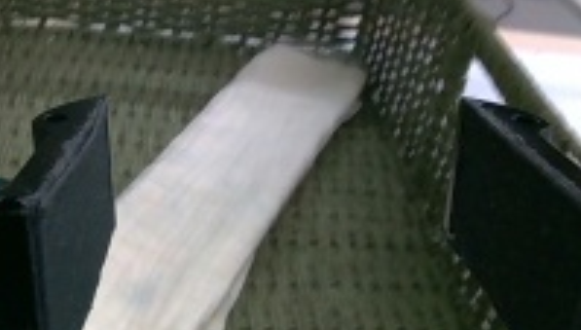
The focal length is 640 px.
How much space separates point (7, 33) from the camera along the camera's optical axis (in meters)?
0.398

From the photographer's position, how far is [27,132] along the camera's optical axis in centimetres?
33.9

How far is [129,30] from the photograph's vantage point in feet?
1.410

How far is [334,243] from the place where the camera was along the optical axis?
0.335 metres

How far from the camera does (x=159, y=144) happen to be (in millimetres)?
356

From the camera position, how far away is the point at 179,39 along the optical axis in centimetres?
43.8

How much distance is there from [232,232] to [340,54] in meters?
0.213

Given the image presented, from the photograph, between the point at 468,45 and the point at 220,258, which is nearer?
the point at 220,258

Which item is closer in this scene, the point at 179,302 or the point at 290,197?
the point at 179,302

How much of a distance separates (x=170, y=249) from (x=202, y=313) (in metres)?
0.033

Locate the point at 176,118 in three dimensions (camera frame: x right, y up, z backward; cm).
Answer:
(-6.9, 2.8, -37.7)

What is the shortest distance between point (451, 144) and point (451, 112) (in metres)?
0.016

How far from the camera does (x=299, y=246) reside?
32.7 cm

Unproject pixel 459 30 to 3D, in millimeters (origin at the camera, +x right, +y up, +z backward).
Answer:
(82, 67, -318)

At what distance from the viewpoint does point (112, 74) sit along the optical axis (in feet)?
1.290

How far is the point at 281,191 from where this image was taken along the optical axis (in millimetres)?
328

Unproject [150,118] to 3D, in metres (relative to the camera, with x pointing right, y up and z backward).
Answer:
(-0.084, 0.028, -0.371)

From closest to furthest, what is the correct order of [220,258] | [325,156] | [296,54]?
[220,258]
[325,156]
[296,54]

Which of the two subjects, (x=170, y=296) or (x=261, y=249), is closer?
(x=170, y=296)

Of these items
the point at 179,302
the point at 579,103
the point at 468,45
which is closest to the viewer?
the point at 179,302

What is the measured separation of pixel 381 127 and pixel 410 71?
0.165 feet

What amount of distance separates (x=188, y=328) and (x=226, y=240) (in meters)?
0.049

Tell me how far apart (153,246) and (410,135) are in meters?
0.171
